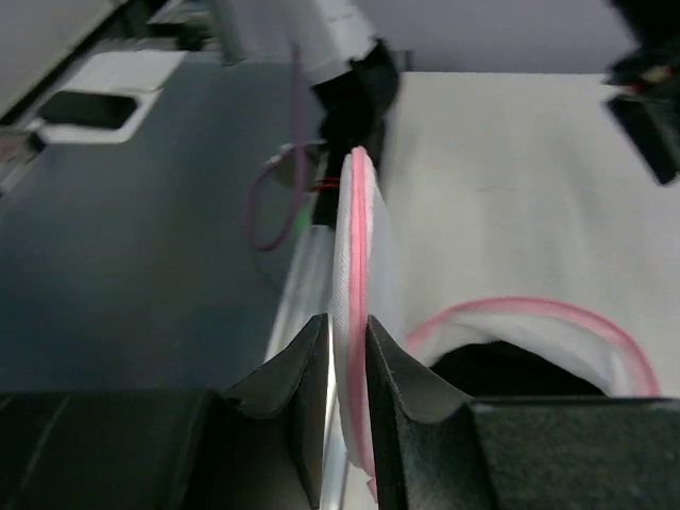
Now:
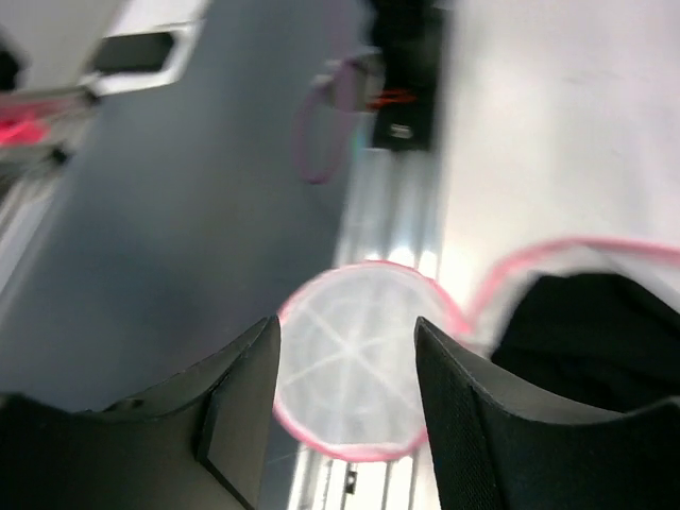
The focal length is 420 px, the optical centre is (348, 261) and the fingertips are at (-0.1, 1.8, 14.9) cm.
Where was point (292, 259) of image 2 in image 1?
[233, 320]
